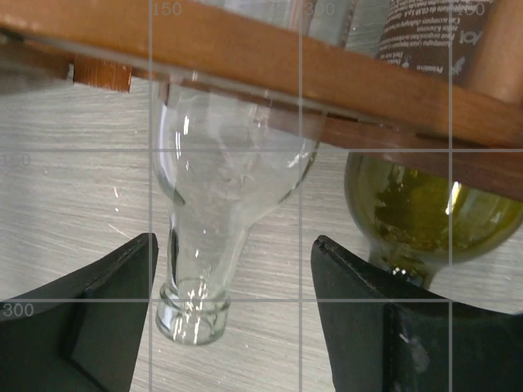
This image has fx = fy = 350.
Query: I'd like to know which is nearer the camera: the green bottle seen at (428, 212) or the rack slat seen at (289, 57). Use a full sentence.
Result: Of the green bottle seen at (428, 212) and the rack slat seen at (289, 57), the one in front from the camera's view is the rack slat.
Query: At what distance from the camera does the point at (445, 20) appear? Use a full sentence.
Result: Looking through the camera, the point at (445, 20) is about 4.9 inches away.
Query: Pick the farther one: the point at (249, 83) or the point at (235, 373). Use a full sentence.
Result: Between the point at (249, 83) and the point at (235, 373), the greater distance from the camera belongs to the point at (235, 373).
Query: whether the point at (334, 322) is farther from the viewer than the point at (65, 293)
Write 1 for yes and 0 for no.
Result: 1
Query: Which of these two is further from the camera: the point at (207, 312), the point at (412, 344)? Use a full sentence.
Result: Out of the point at (207, 312) and the point at (412, 344), the one further from the camera is the point at (207, 312).
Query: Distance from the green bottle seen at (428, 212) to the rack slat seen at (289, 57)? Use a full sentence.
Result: The estimated distance from the green bottle seen at (428, 212) to the rack slat seen at (289, 57) is 4.5 inches.
